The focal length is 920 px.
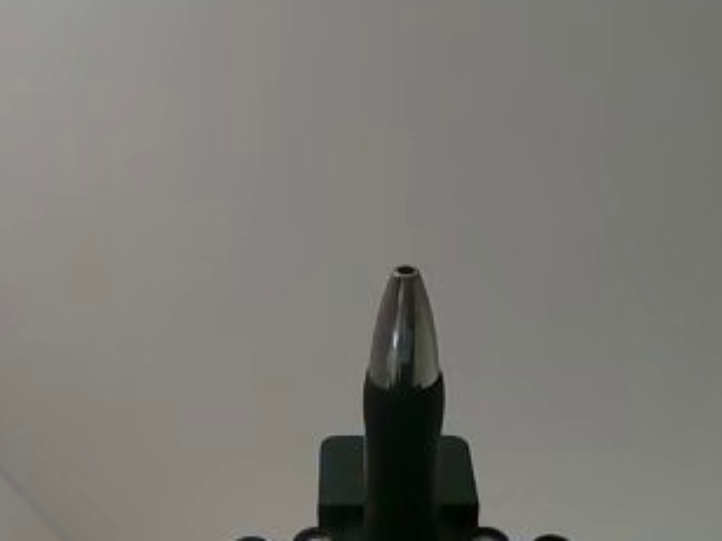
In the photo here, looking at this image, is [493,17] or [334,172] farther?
[334,172]

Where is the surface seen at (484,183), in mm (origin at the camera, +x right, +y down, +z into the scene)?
(55, -39, 413)

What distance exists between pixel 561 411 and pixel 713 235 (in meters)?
0.137

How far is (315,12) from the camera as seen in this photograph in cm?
40.3

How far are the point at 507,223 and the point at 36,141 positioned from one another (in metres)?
0.305

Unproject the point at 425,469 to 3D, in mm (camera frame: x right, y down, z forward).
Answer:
(10, 31, 144)

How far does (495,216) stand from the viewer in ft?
1.380

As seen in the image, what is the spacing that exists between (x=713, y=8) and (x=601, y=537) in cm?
30.9

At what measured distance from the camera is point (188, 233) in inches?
21.17

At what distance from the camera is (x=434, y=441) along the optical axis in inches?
5.68

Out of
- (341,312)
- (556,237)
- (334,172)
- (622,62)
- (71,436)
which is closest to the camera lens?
(622,62)

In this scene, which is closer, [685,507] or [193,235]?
[685,507]

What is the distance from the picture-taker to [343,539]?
0.152 metres

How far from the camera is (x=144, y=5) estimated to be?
44.9 cm

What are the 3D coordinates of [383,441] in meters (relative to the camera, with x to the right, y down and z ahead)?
(0.003, 0.026, 0.142)

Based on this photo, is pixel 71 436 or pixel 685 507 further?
pixel 71 436

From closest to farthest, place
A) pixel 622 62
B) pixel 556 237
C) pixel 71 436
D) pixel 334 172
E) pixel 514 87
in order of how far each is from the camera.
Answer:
pixel 622 62, pixel 514 87, pixel 556 237, pixel 334 172, pixel 71 436

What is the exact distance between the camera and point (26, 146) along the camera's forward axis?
56.6 cm

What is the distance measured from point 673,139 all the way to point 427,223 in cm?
12.7

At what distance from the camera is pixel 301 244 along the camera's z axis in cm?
49.6

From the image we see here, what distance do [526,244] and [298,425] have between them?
0.238m

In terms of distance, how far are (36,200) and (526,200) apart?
342 millimetres

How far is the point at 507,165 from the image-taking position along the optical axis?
400mm
